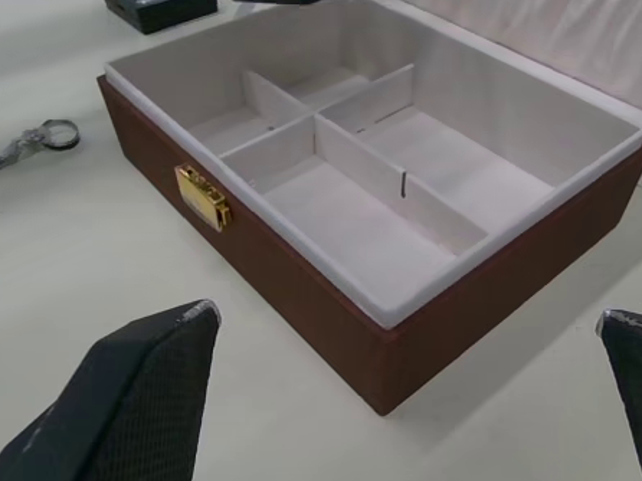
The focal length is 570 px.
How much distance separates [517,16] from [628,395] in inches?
10.46

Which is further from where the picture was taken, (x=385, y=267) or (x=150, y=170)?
(x=150, y=170)

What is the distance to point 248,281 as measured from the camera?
262mm

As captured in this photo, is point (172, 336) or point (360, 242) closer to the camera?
point (172, 336)

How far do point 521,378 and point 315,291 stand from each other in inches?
3.77

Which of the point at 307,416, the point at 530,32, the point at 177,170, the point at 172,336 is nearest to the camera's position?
the point at 172,336

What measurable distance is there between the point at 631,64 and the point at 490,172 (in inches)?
3.33

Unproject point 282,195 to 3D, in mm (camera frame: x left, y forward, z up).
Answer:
(19, 299, 23)

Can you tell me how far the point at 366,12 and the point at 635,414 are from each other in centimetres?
32.1

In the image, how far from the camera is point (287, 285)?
0.738 feet

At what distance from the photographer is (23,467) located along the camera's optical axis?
5.9cm

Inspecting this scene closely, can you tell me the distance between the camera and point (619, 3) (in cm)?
26.0

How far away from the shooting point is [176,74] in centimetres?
32.6

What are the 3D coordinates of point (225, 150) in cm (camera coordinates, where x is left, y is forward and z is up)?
(5.4, 33.4, 5.1)

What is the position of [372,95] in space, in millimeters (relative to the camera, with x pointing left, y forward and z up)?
(-30, 332, 84)

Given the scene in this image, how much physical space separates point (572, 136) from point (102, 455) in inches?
10.65

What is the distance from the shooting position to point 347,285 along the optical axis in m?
0.190

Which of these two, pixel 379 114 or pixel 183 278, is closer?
pixel 183 278

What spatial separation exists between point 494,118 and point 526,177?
0.038 m

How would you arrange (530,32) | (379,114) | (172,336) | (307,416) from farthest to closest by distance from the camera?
(379,114)
(530,32)
(307,416)
(172,336)

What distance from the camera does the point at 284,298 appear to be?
0.234 metres

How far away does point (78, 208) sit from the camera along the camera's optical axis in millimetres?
313

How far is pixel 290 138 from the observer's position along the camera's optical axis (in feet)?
1.009
